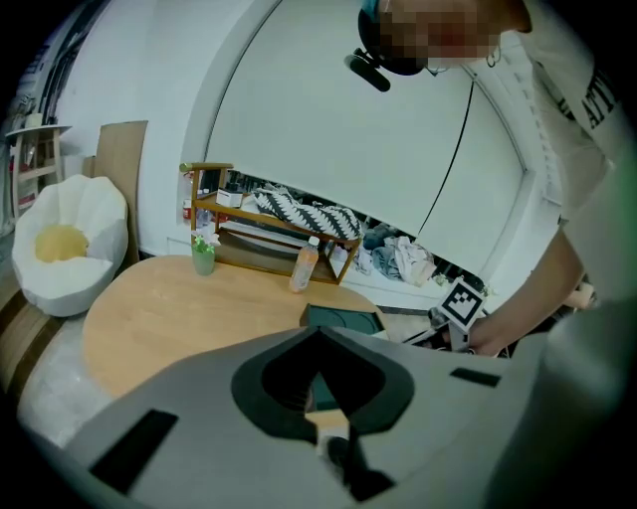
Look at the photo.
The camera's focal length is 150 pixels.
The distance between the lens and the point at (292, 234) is 46.7 in.
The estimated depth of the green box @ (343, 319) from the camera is 16.5 in.
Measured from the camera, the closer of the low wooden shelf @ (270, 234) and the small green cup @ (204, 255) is the small green cup.
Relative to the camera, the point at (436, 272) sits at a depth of 66.8 in.
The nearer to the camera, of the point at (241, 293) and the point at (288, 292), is the point at (241, 293).
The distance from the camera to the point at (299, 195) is 41.3 in.
